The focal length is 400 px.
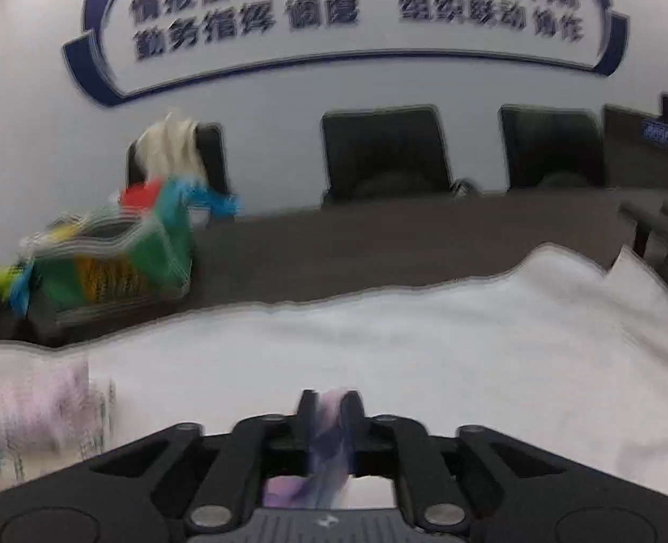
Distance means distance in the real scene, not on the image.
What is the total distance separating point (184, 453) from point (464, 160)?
2732 mm

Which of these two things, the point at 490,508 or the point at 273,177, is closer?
the point at 490,508

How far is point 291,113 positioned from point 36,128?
1.833 m

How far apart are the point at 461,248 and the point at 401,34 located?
6.769 ft

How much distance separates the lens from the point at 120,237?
55.9cm

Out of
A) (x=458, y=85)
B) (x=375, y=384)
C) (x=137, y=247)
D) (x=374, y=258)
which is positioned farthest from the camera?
(x=458, y=85)

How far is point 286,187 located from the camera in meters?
2.517

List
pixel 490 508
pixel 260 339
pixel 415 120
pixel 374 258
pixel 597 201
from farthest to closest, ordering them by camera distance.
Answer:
pixel 415 120 > pixel 597 201 > pixel 374 258 > pixel 260 339 > pixel 490 508

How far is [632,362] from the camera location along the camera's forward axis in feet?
1.157

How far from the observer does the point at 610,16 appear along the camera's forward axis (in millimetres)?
2024

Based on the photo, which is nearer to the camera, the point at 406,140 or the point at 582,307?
the point at 582,307

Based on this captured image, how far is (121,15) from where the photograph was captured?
74.74 inches

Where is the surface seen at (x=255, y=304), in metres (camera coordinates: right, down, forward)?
(-0.117, 0.048, 0.589)

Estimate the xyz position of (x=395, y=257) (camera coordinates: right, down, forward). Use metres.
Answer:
(0.106, -0.025, 0.682)

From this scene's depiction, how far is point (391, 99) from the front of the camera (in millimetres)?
2329

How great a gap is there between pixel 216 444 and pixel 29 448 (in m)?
0.330

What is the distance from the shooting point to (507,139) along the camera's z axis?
1380mm

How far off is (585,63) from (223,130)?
2613 millimetres

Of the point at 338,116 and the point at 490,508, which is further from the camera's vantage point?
the point at 338,116

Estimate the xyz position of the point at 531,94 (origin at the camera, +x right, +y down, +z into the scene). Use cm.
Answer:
(136.0, -125.1, 233.1)

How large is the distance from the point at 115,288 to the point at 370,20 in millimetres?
2261

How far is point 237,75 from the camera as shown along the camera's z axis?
7.174 ft

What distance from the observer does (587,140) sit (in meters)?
1.346
